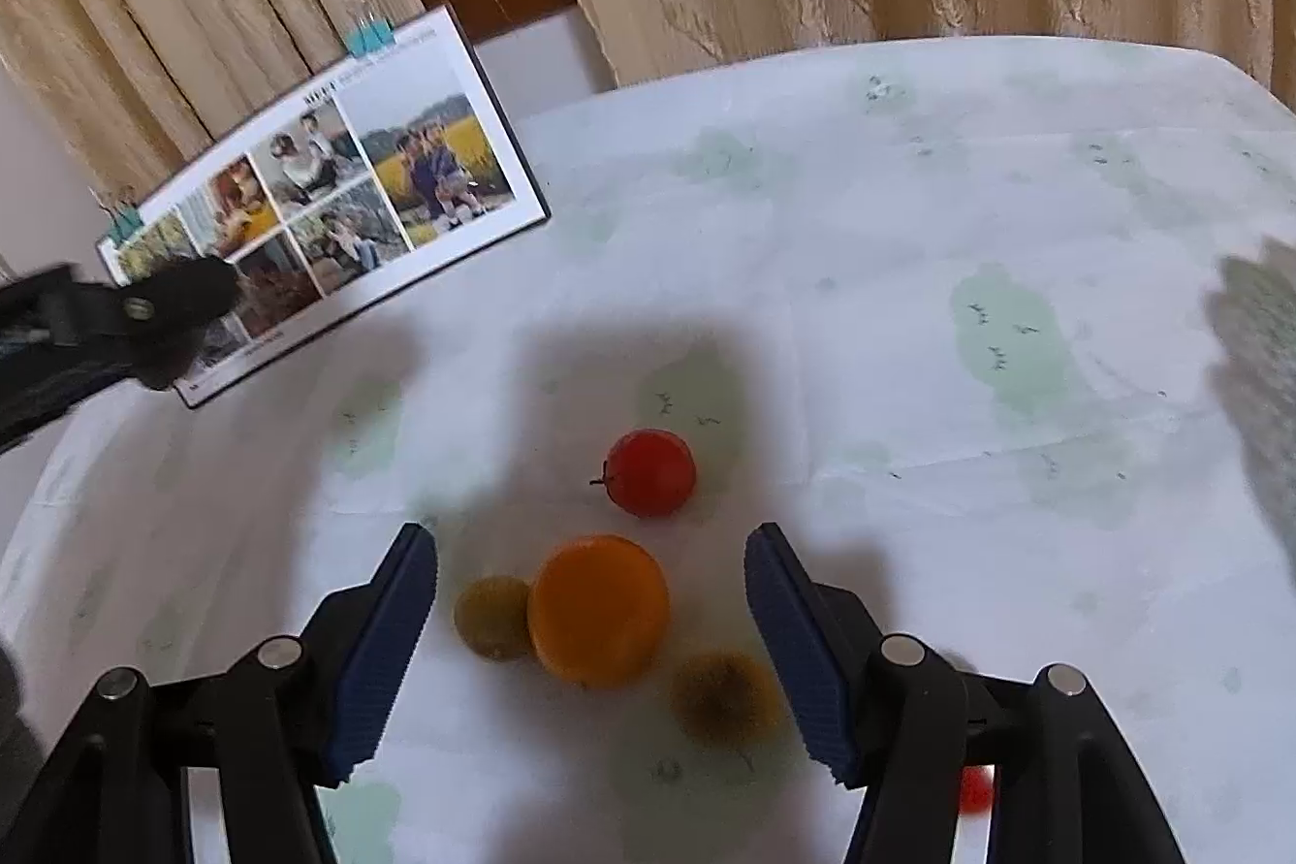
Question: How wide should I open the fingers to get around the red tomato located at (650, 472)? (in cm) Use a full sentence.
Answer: The real-world width of the red tomato located at (650, 472) is close to 2.8 cm.

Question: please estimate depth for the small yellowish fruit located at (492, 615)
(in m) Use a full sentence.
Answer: From where the picture was taken, the small yellowish fruit located at (492, 615) is about 0.153 m away.

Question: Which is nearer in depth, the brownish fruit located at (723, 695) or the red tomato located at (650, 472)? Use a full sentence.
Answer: Between the brownish fruit located at (723, 695) and the red tomato located at (650, 472), the one that comes first in depth is the brownish fruit.

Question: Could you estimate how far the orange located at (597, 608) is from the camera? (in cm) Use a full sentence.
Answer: The orange located at (597, 608) lies at roughly 13.7 cm from the camera.

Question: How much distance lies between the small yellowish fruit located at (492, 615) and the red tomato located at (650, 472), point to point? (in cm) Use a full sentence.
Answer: The Euclidean distance from the small yellowish fruit located at (492, 615) to the red tomato located at (650, 472) measures 6.1 cm.

